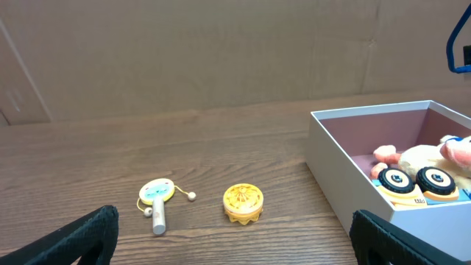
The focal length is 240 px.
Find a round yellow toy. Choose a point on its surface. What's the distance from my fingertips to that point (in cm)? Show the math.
Where the fingertips would meet: pixel (233, 218), depth ≈ 9.5 cm
Round yellow toy: pixel (243, 199), depth ≈ 30.5 cm
Forward = object depth − fingertip depth = 30.5 − 9.5 = 21.0 cm
Right of the fingertips ≈ 1.0 cm
Down from the fingertips ≈ 5.0 cm
Distance = √(forward² + right² + down²) = √(21.0² + 1.0² + 5.0²) = 21.6 cm
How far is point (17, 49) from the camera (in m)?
0.521
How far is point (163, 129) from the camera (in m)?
0.537
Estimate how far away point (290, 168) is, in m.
0.387
